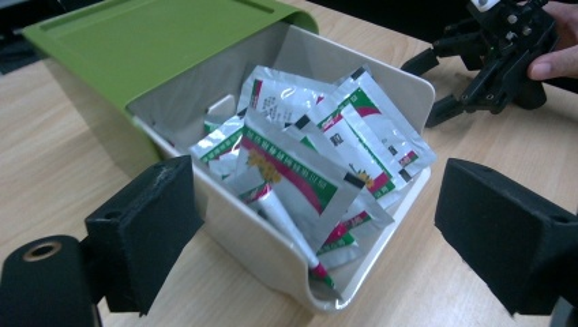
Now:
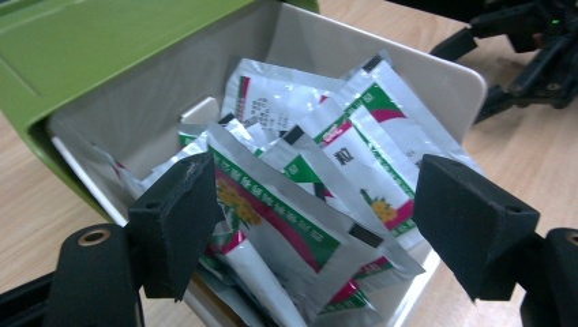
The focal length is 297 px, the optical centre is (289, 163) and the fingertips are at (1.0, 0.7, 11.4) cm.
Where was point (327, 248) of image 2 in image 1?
[328, 193]
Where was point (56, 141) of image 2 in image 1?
[137, 118]
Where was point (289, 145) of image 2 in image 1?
[298, 129]
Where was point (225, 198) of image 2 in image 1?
[253, 164]
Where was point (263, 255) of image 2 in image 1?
[283, 202]
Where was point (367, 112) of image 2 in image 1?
[353, 109]
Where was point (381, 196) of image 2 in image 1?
[363, 169]
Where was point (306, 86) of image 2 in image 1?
[306, 88]
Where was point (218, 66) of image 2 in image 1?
[236, 71]
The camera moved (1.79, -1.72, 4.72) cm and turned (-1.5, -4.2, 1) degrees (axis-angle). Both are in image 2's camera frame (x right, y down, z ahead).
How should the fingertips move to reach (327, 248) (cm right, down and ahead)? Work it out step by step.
Match in image 1: (328, 193)
Lens distortion: small
Corrected for the turn = (328, 193) rotated by (1.5, 4.2, -1) degrees = (351, 185)
Shift in y = 185 - 248 = -63 px
Pixels from centre = 185 - 163 = 22 px
Depth = (focal length * move down - pixels from centre * move ahead) / shift = (297 * (-1.72) - 22 * 4.72) / (-63) = (-510.84 - 103.84) / (-63) = -614.68 / (-63) = 9.8 cm
Right of the camera = (x - centre x) * depth / focal length = (327 - 289) * 9.8 / 297 = 1.3 cm
Down from the camera = (y - centre y) * depth / focal length = (248 - 163) * 9.8 / 297 = 2.8 cm
From the fingertips = (right, down, depth) - fingertips = (1.3, 2.8, 9.8) - (1.0, 0.7, 11.4) = (0.3, 2.1, -1.6) cm
Would closing now pinch that exact spot? maybe
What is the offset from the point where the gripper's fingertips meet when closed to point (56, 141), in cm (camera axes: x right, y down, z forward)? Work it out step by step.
Match in image 1: (137, 118)
Lens distortion: small
Corrected for the turn = (137, 118) rotated by (1.5, 4.2, -1) degrees = (162, 114)
Shift in x = 162 - 56 = 106 px
Pixels from centre = 162 - 289 = -127 px
Depth = (focal length * move right - pixels from centre * move ahead) / shift = (297 * 1.79 - (-127) * 4.72) / 106 = (531.63 - (-599.44)) / 106 = 1131.07 / 106 = 10.7 cm
Right of the camera = (x - centre x) * depth / focal length = (56 - 289) * 10.7 / 297 = -8.4 cm
Down from the camera = (y - centre y) * depth / focal length = (141 - 163) * 10.7 / 297 = -0.8 cm
From the fingertips = (right, down, depth) - fingertips = (-8.4, -0.8, 10.7) - (1.0, 0.7, 11.4) = (-9.4, -1.5, -0.7) cm
Would closing now pinch that exact spot? no
